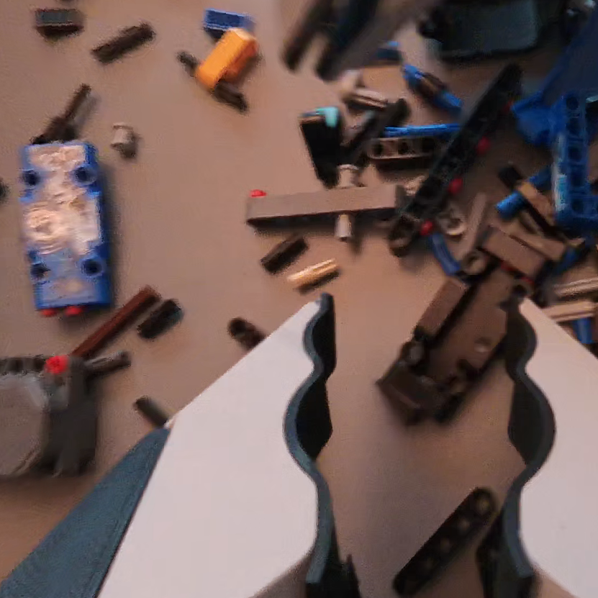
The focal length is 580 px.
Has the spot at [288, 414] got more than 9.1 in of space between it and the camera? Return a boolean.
false
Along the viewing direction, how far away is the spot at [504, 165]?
0.184 m
